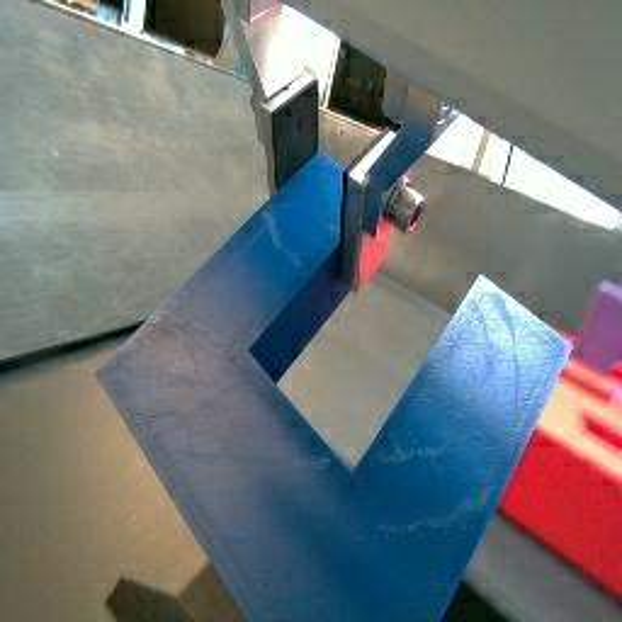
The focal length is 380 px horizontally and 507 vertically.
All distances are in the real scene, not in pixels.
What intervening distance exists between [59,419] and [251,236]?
125mm

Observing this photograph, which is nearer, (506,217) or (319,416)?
(319,416)

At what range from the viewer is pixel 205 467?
0.466 feet

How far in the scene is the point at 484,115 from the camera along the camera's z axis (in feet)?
0.292

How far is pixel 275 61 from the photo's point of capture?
0.583ft

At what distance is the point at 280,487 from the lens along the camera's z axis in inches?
5.45

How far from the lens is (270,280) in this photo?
0.583 feet

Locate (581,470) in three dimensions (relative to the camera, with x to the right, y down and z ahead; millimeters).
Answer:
(162, 70, 218)

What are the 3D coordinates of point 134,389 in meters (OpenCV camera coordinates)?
(-0.070, 0.025, 0.157)

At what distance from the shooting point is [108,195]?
0.286 metres

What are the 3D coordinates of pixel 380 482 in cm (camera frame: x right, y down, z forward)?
(2.8, 4.7, 13.8)

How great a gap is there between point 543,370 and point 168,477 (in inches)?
5.98

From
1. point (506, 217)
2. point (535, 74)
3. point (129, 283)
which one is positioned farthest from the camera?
point (506, 217)

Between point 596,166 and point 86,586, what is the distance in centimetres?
18.8

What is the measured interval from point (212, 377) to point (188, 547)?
0.061 m

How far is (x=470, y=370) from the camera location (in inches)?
6.09

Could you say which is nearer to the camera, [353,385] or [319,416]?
[319,416]

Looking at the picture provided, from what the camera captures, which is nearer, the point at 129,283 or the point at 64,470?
the point at 64,470

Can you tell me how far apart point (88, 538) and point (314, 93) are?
0.185m

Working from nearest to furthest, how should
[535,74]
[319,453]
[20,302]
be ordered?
[535,74] < [319,453] < [20,302]

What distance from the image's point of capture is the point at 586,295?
1.500 feet

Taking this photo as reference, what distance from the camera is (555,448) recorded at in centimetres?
22.4
